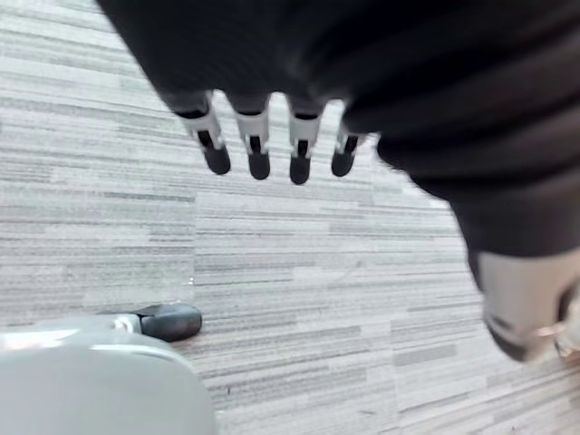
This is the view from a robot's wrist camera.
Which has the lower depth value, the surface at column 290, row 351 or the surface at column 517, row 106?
surface at column 517, row 106
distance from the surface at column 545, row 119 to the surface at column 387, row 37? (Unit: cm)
6.1
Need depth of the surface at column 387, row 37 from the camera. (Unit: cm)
5.6
